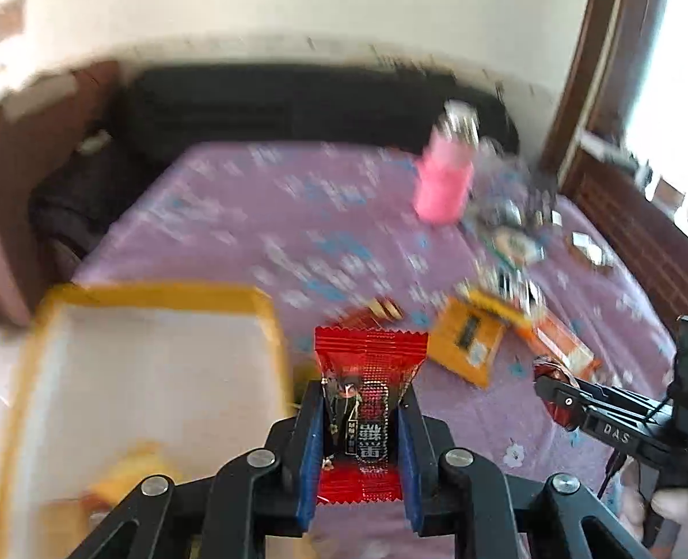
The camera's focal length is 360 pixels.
[INFO] camera range to the bright red snack packet at pixel x=371, y=377 (cm): 10
[INFO] depth at the spot at pixel x=524, y=313 (cm): 36
[INFO] the spot at pixel x=392, y=164 z-depth (cm): 69
[INFO] distance camera to the spot at pixel x=213, y=73 (cm): 128
[INFO] camera-to-spot at pixel x=330, y=468 distance (cm): 10
[INFO] the spot at pixel x=596, y=179 camera range (cm): 116
[INFO] camera-to-spot at pixel x=646, y=215 distance (cm): 86
